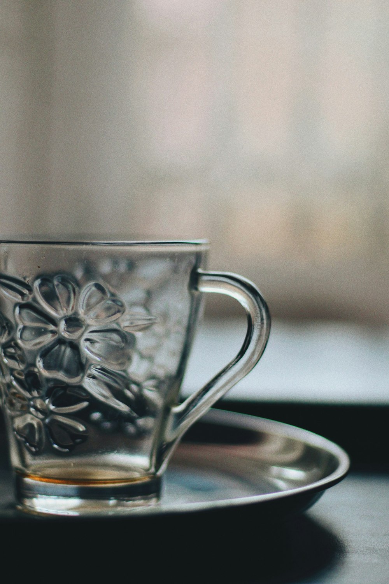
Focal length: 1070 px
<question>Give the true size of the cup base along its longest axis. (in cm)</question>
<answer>3.9</answer>
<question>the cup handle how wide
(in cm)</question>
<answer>2.7</answer>
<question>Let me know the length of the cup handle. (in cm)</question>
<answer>5.4</answer>
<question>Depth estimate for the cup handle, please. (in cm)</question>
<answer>29.9</answer>
